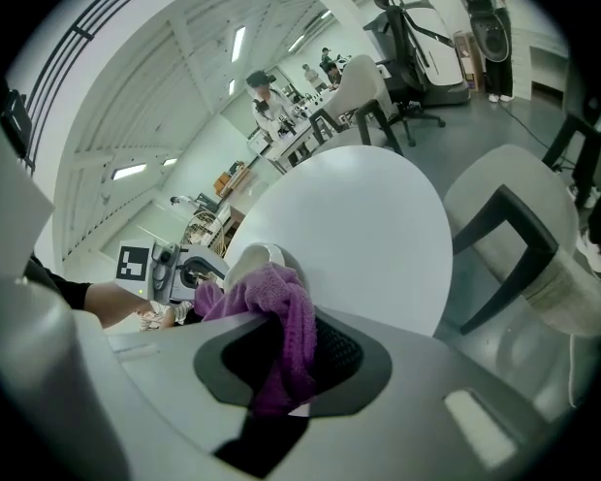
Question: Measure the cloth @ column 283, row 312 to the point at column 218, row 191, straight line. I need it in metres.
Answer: ~5.943 metres.

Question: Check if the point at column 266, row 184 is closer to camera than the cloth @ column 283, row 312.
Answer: No.

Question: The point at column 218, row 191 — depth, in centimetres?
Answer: ~485.8 centimetres.

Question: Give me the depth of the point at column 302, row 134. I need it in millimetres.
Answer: ~1153 millimetres.

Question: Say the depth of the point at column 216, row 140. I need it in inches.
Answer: ~158.6 inches.

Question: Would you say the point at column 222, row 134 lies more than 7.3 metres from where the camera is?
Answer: No.

